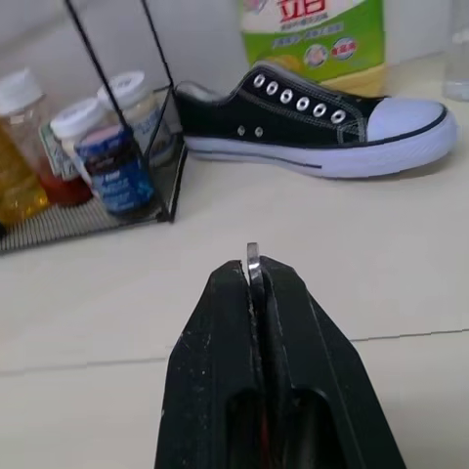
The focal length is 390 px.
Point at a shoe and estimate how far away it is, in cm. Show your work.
Location: (295, 124)
Opposite edges: (176, 101), (454, 144)
Size in pixels = √((454 - 176)² + (144 - 101)²) = 281 px
Actual size ≈ 27.4 cm
Distance from the camera = focal length · actual size / size in pixels = 390 · 27.4 / 281 = 38.0 cm
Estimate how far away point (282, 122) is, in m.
0.357
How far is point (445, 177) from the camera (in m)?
0.307
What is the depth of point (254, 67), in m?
0.371
